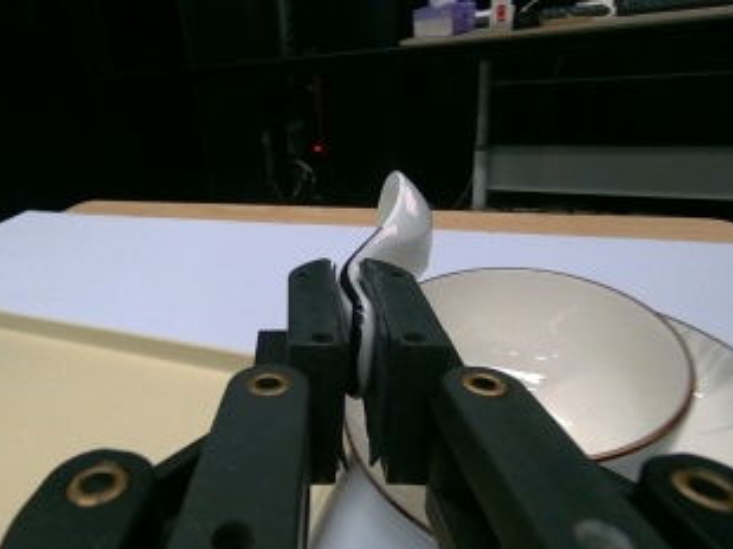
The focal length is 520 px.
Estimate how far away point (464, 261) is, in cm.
41.0
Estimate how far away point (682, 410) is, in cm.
15.1
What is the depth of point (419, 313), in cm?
8.7
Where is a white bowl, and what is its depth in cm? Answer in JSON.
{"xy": [540, 325], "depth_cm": 23.0}
